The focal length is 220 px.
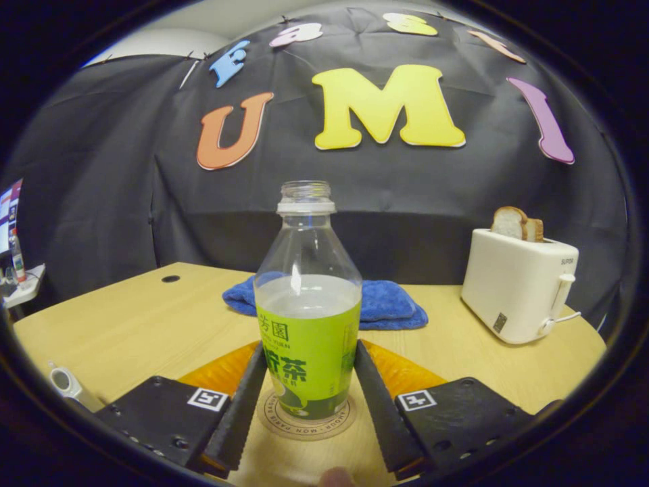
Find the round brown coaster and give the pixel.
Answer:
(306, 423)

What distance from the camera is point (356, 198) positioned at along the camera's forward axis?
0.453m

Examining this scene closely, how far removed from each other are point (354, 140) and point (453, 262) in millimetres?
381

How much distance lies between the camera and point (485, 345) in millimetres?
216

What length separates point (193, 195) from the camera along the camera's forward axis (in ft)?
2.075

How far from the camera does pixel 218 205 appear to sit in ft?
1.935

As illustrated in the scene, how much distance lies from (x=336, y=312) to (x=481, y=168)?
464 mm

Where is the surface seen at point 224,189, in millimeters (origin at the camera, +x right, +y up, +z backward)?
(-298, 187, -581)

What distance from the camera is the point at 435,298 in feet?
1.289

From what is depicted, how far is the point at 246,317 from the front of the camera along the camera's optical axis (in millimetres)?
330

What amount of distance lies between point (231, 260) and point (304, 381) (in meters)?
0.572

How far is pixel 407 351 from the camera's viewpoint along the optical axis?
0.796ft

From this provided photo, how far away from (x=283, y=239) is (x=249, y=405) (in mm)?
100

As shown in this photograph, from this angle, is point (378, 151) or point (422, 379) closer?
point (422, 379)

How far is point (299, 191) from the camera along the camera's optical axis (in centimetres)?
10.9

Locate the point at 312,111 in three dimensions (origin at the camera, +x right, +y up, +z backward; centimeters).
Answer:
(-2.6, 39.4, -47.0)

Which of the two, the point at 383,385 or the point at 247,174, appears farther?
the point at 247,174

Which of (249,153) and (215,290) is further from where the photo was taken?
(249,153)
